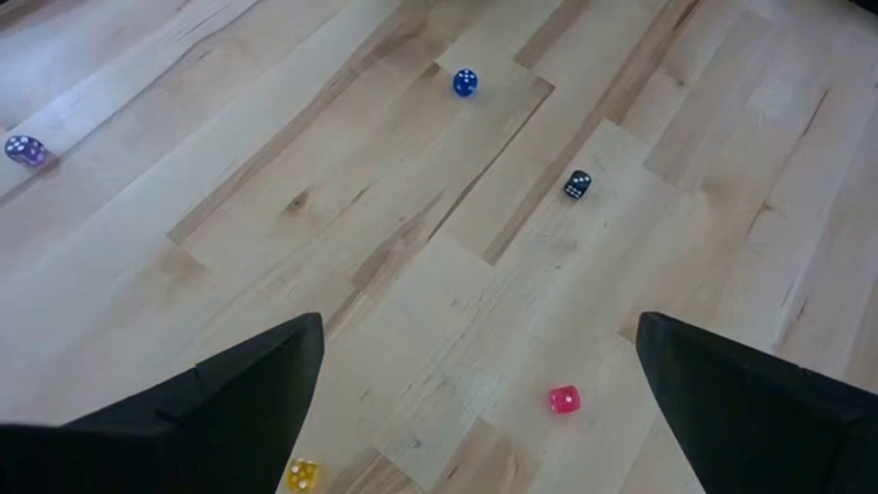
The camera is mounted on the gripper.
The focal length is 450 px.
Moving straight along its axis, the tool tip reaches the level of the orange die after 8.3 centimeters.
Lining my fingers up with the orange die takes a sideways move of 8.4 centimeters left.
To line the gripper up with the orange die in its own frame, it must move 13.2 centimeters down.
